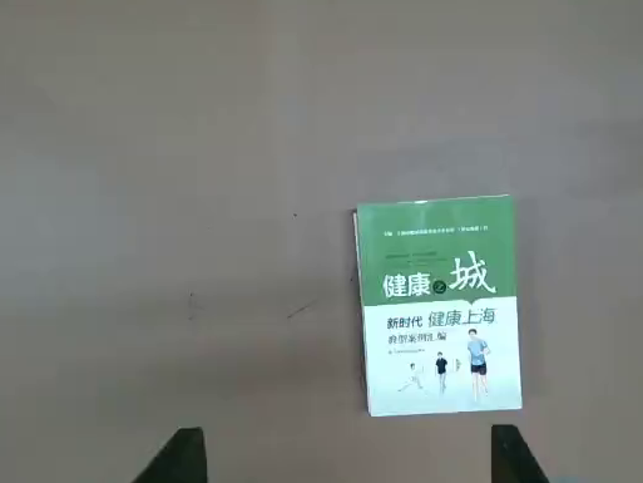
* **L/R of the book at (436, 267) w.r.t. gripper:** Right.
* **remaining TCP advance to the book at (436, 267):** 38.8 cm.
